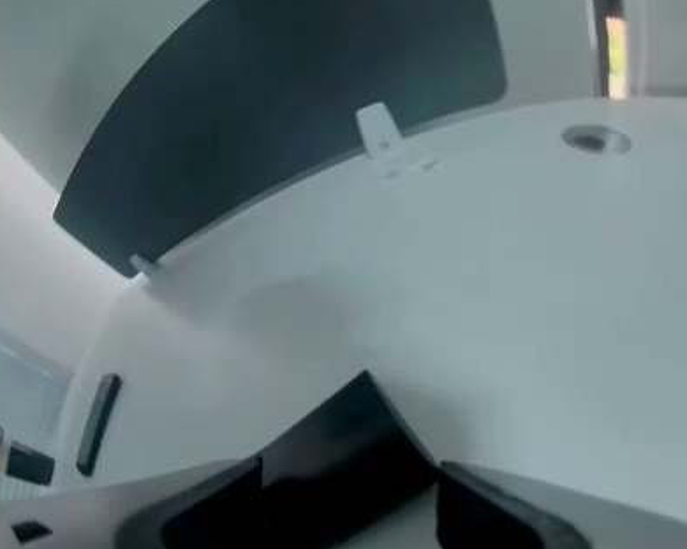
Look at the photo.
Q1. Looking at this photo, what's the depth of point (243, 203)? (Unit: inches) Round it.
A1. 16 inches.

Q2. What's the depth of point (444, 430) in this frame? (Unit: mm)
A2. 102 millimetres.

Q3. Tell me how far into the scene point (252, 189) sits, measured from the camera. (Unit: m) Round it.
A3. 0.39 metres.

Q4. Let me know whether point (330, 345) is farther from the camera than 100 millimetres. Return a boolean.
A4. True

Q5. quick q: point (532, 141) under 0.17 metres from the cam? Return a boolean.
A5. False

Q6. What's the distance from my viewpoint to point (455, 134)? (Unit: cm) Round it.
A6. 29 centimetres.

